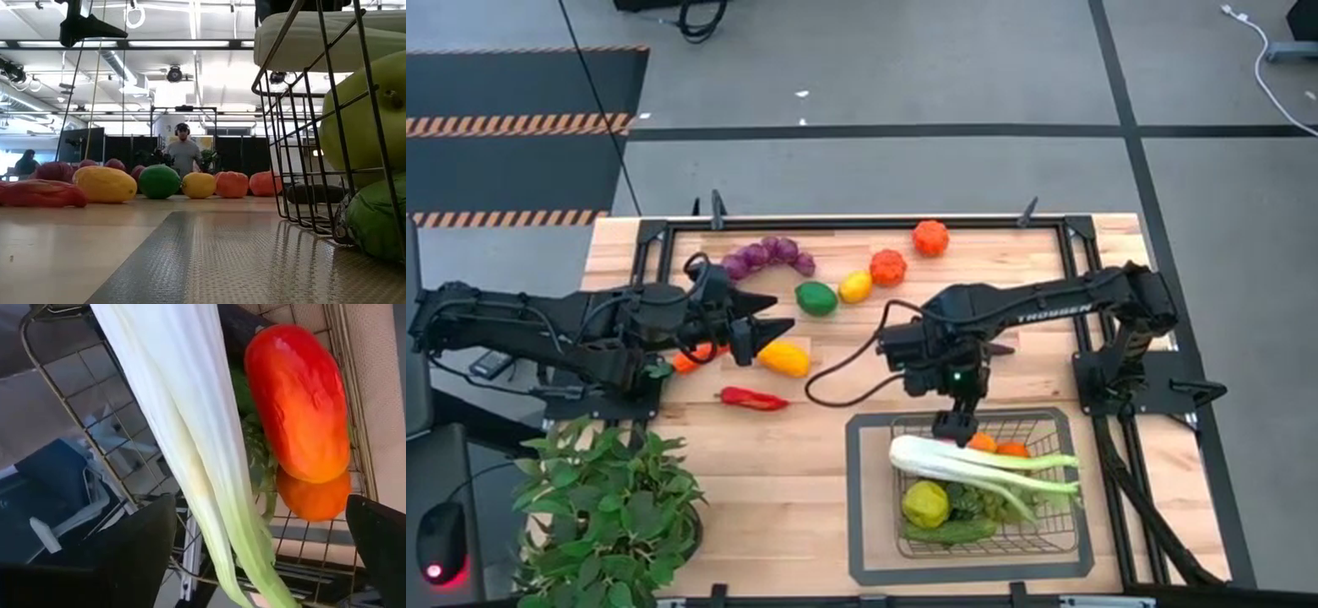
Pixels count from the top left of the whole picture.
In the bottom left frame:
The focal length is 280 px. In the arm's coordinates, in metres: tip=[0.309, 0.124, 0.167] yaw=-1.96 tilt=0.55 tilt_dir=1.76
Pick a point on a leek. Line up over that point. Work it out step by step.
Leek: at (190, 430)
Going straight down, the gripper lands at: (320, 416)
Error right in the picture ≈ -0.038 m
Error up in the picture ≈ 0.020 m (measured parallel to the ground, though from here the point appears below the landing spot)
Picture right, in the arm's axes = (cos(yaw), sin(yaw)) = (cos(-1.96), sin(-1.96)) = (-0.379, -0.925)
Picture up, in the arm's axes = (-sin(yaw), cos(yaw)) = (0.925, -0.379)
Move = error right · picture right + error up · picture up = -0.038 · (-0.379, -0.925) + 0.020 · (0.925, -0.379) = (0.033, 0.028) m
Target = tip + move = (0.309, 0.124) + (0.033, 0.028) = (0.342, 0.152) m
Distance to move = √(0.033² + 0.028²) = 0.043 m
Lined up before the move (within 0.02 m)? 0.043 ≥ 0.02, so no
